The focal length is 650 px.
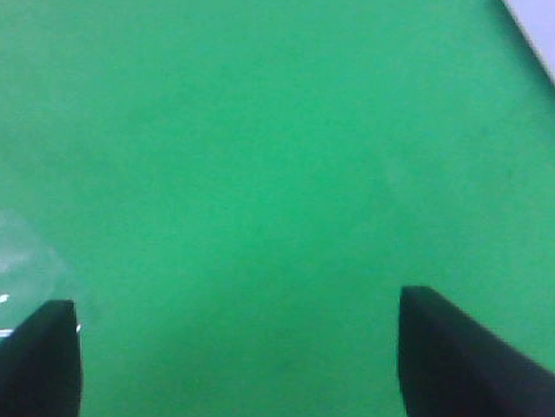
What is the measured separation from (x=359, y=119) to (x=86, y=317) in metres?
0.149

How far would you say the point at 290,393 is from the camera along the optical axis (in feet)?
0.936

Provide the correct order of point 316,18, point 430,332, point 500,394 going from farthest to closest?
point 316,18 → point 430,332 → point 500,394

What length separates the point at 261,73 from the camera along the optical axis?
28.8cm

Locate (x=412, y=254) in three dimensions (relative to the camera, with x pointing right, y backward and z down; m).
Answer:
(0.061, -0.304, 0.021)

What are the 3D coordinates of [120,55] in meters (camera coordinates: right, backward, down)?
(-0.067, -0.269, -0.065)

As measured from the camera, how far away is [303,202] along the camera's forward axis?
291 mm

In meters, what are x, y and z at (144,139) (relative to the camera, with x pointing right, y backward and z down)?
(-0.056, -0.269, -0.029)

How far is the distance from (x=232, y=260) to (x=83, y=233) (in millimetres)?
64

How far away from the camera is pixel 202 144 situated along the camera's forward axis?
277 mm

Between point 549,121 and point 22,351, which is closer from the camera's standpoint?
point 22,351

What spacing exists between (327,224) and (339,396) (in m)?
0.075

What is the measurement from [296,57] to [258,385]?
14.5cm

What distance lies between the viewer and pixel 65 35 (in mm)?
262

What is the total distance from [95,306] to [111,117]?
78 millimetres

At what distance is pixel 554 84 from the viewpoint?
333 millimetres

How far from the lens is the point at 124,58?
0.883 ft

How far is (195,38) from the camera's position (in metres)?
0.279

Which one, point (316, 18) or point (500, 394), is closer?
point (500, 394)

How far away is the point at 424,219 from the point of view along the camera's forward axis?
0.307m

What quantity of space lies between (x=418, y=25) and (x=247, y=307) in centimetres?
15.7

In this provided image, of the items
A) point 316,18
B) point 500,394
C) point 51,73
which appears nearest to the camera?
point 500,394

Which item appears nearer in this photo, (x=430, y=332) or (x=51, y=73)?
(x=430, y=332)
